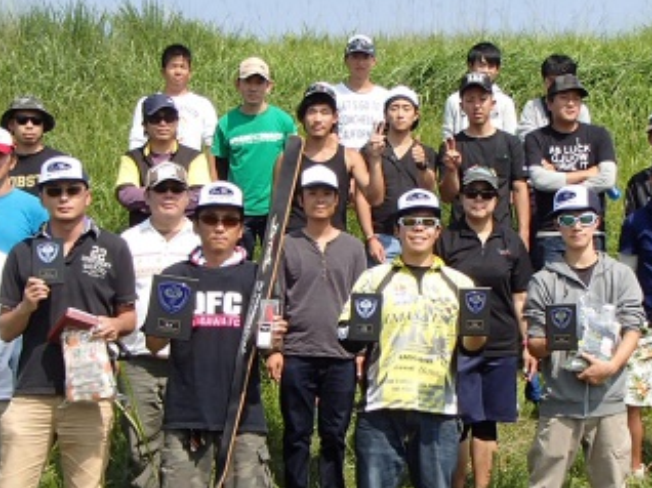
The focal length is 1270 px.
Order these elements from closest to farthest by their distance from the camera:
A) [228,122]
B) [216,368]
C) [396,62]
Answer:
[216,368]
[228,122]
[396,62]

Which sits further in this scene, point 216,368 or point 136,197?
point 136,197

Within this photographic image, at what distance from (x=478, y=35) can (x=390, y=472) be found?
9.79 m

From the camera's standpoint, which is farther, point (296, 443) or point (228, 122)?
point (228, 122)

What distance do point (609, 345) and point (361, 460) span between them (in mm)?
1411

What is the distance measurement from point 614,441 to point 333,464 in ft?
6.01

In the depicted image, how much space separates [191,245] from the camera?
7471 mm

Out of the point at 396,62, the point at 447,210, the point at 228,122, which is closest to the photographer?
the point at 228,122

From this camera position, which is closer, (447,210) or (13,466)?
(13,466)

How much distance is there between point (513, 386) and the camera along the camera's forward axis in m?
7.16

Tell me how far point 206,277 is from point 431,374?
1.22m

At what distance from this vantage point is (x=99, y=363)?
6.43 m

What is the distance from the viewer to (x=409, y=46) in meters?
15.2

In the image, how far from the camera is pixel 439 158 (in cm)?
851

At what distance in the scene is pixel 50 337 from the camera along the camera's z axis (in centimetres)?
656

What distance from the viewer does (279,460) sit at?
27.2 ft

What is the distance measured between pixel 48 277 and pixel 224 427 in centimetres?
114

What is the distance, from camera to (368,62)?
9.05 meters

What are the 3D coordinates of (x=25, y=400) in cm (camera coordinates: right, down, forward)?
(-152, 80, 658)

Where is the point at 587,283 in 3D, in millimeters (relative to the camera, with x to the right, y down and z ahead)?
(1380, 211, 6650)

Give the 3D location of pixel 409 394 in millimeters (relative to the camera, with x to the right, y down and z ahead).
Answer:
(410, 745, 6276)

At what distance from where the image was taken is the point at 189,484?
20.4ft

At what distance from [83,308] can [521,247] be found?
97.7 inches
